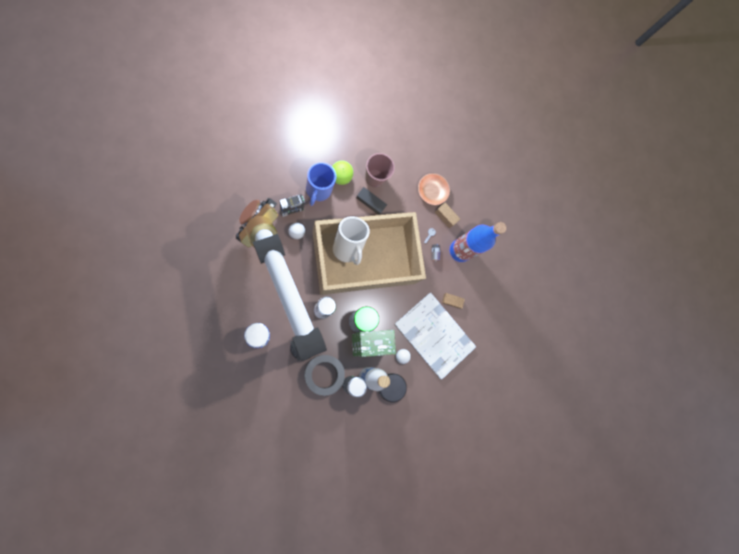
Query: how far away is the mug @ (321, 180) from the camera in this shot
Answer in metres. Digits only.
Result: 1.55
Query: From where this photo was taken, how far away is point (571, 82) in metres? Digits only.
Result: 1.78
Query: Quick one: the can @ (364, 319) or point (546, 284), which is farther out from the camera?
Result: point (546, 284)
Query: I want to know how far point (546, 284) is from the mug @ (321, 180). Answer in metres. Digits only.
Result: 0.81
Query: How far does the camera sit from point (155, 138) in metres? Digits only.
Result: 1.49
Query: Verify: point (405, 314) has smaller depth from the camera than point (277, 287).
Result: no
